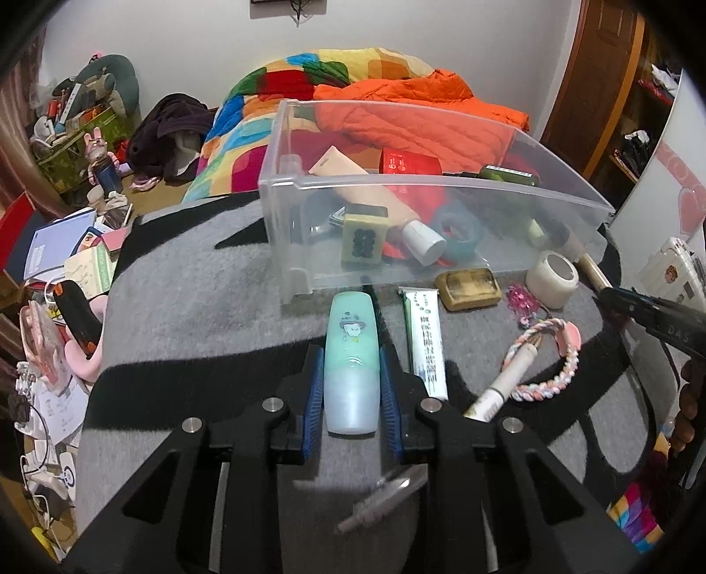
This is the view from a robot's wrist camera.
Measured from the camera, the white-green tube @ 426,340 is 12.5 cm away.
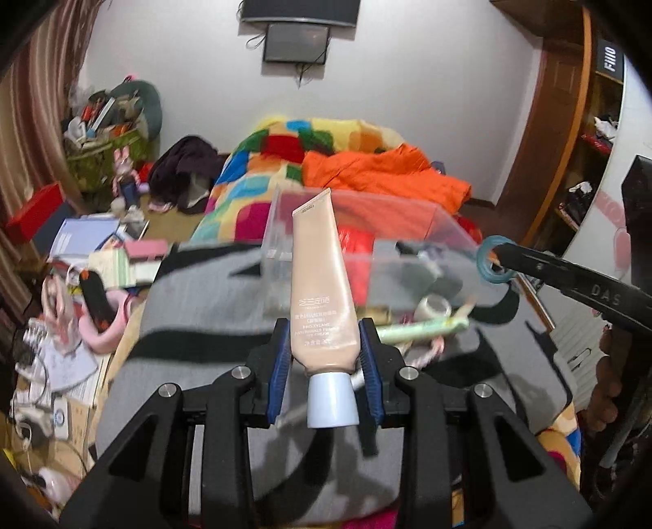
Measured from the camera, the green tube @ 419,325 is 23.3 cm away.
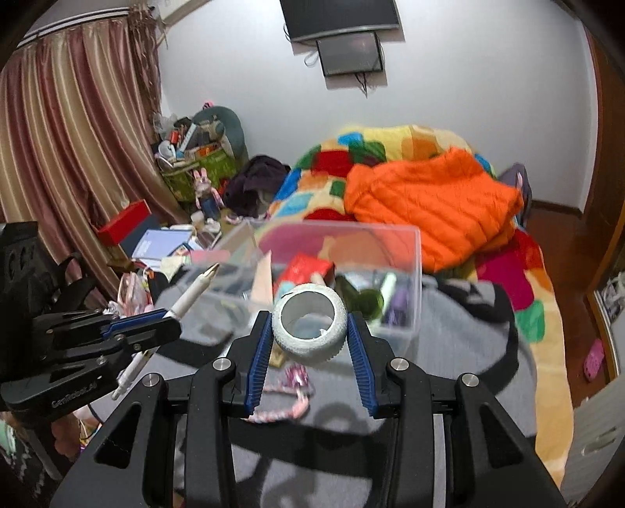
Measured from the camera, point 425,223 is 47.2 cm away.
